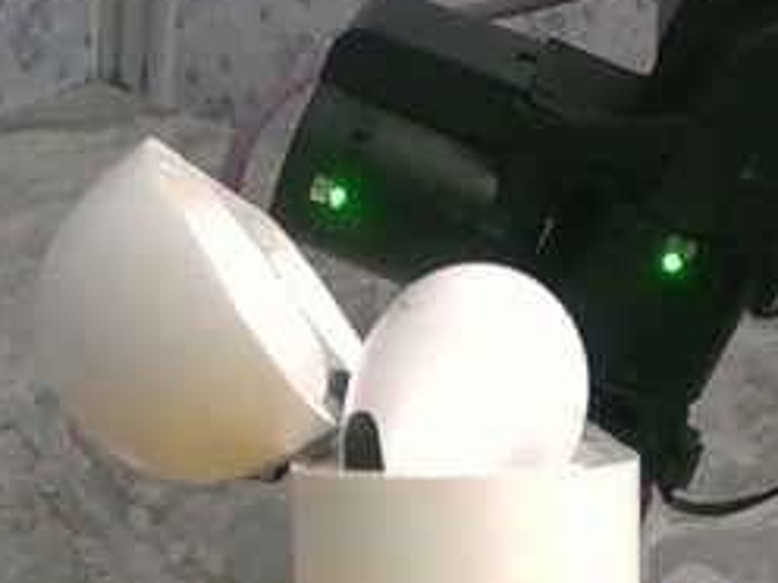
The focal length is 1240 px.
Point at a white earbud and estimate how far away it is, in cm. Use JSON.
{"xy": [475, 368], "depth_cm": 7.4}
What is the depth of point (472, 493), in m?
0.07
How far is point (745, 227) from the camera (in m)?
0.28
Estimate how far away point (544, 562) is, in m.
0.07
